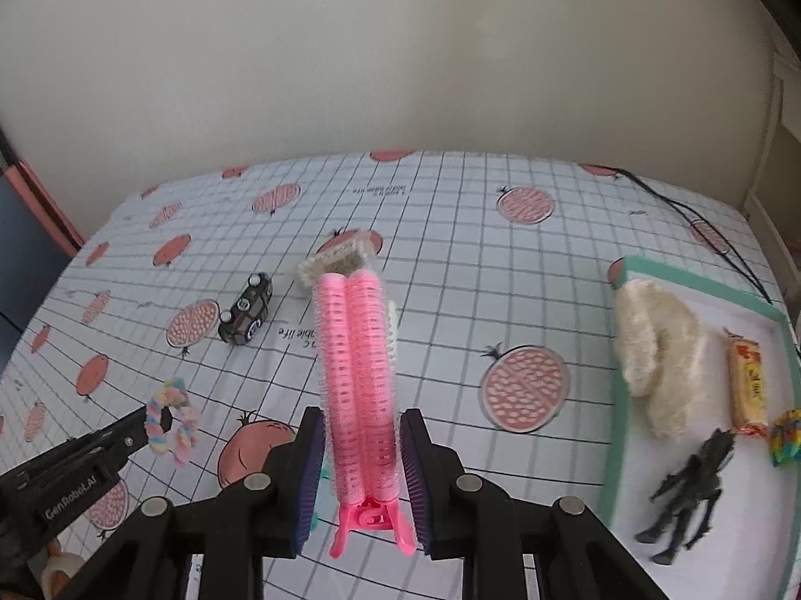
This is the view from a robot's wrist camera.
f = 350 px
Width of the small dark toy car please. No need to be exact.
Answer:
3 cm
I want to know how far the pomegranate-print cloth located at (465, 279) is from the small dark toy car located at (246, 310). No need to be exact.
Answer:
19 cm
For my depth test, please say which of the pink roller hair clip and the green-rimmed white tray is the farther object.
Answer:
the green-rimmed white tray
